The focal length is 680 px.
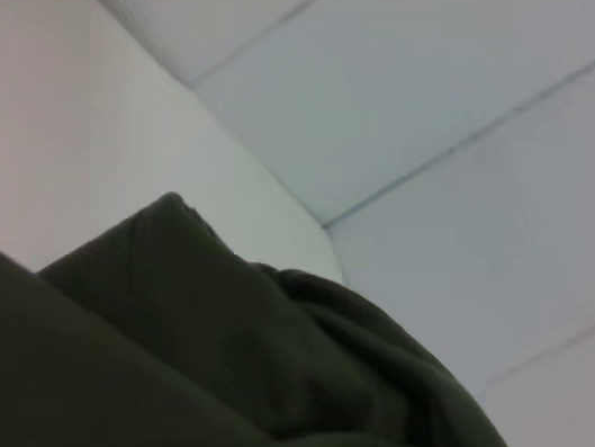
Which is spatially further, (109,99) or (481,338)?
(481,338)

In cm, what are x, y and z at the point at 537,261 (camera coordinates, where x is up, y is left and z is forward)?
(-5.3, -32.7, 94.1)

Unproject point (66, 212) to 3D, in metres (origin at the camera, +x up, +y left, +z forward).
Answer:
(0.008, 0.167, 0.499)

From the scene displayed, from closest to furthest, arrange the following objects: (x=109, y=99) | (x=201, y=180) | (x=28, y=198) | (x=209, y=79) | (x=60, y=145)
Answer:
1. (x=28, y=198)
2. (x=60, y=145)
3. (x=109, y=99)
4. (x=201, y=180)
5. (x=209, y=79)

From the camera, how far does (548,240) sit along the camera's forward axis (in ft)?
3.101

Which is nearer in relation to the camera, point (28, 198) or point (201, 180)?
point (28, 198)

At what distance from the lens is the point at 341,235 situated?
1.163 m

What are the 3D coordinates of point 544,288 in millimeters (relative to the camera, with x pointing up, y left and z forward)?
(-87, -329, 915)

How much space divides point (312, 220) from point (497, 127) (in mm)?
328

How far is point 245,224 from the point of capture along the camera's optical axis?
0.835 metres

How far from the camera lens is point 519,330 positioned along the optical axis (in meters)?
0.908

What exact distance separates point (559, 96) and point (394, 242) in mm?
332

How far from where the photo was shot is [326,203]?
1.139 m

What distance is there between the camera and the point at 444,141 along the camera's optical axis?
3.572 ft

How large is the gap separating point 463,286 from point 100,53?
1.911 feet

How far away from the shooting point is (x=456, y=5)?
2.997ft

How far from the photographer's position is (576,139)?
39.19 inches

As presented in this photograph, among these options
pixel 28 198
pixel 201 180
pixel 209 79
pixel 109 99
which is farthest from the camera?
pixel 209 79

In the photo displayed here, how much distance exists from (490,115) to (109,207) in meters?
0.696

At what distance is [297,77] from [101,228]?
0.482m

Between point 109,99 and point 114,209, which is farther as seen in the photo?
point 109,99

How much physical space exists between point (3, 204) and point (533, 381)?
67.7cm

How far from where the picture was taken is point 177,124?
80.6 centimetres
